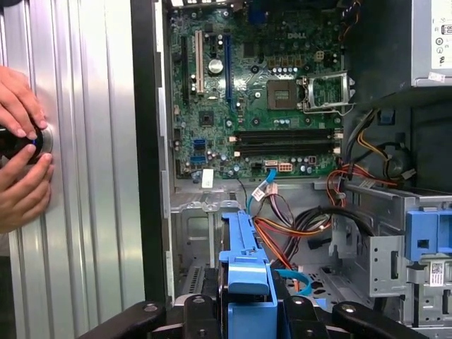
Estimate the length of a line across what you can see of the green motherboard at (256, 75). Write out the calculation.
Physical size ≈ 22.7 cm
Edge pixels: (255, 18), (258, 177)
Size in pixels = √((258 - 255)² + (177 - 18)²) = 159 px
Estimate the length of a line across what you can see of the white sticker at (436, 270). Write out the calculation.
Physical size ≈ 2.5 cm
Edge pixels: (436, 286), (437, 261)
Size in pixels = √((437 - 436)² + (286 - 261)²) = 25 px
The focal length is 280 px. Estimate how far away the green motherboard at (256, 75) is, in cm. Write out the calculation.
Distance = focal length × physical size / size in pixels = 280 × 22.7 / 159 = 40.0 cm
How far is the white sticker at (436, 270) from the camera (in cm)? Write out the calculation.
Distance = focal length × physical size / size in pixels = 280 × 2.5 / 25 = 28.0 cm
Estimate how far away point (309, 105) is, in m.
0.40
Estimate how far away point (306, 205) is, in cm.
42.3
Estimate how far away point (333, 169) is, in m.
0.41
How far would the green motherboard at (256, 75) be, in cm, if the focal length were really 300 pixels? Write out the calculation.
Distance = focal length × physical size / size in pixels = 300 × 22.7 / 159 = 42.8 cm
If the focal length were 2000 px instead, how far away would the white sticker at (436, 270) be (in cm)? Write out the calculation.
Distance = focal length × physical size / size in pixels = 2000 × 2.5 / 25 = 200.0 cm
